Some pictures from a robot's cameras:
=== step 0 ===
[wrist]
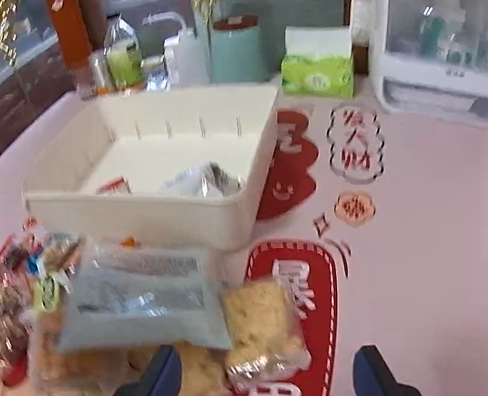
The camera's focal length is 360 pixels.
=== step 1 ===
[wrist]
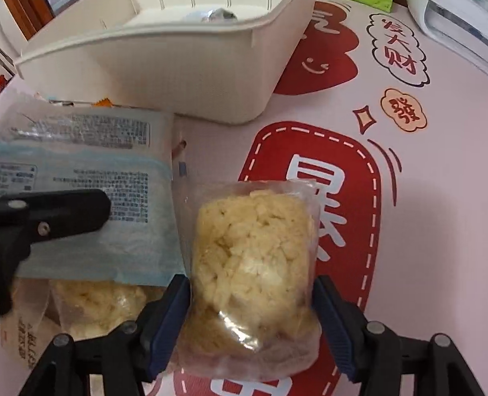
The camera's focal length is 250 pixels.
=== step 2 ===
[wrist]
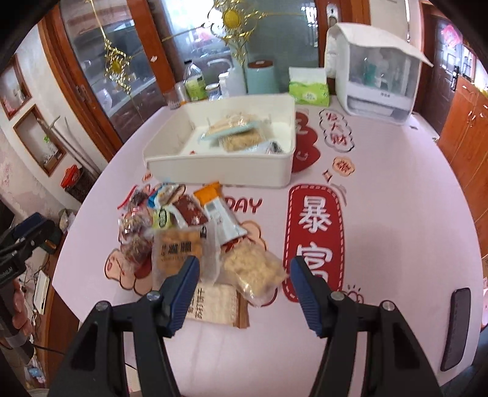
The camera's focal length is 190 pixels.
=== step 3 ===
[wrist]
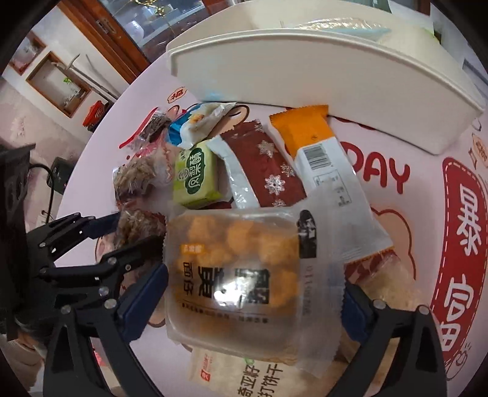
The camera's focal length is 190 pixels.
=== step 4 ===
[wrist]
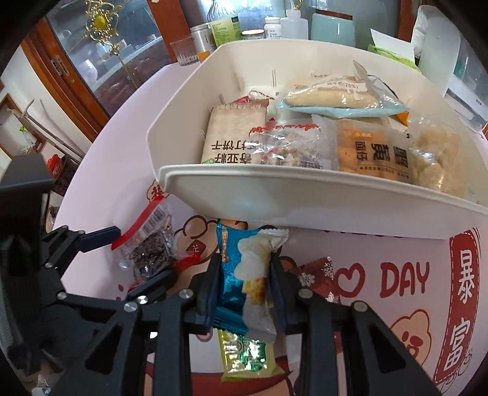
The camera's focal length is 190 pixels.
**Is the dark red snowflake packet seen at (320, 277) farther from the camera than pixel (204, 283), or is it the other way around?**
the dark red snowflake packet seen at (320, 277)

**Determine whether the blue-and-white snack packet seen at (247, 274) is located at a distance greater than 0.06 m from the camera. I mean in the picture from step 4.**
yes

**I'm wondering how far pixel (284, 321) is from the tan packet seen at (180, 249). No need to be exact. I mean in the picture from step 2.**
0.18 m

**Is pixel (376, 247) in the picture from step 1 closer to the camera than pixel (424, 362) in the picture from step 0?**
yes

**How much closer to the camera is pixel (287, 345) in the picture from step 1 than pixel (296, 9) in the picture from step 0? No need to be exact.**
0.58 m

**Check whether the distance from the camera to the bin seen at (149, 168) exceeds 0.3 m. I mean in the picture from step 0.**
yes

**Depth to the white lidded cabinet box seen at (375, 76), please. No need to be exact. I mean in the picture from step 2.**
0.32 m

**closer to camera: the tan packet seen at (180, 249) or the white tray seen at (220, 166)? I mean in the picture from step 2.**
the tan packet

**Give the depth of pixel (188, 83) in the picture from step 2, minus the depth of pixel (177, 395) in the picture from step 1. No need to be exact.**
0.45 m

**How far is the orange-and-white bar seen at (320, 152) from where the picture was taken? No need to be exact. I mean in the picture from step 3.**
0.12 m

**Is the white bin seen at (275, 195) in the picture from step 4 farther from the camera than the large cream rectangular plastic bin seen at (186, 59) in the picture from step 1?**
no

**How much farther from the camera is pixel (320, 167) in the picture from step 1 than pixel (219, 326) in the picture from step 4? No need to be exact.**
0.06 m

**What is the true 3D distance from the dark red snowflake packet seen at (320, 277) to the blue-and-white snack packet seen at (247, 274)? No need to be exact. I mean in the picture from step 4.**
0.06 m

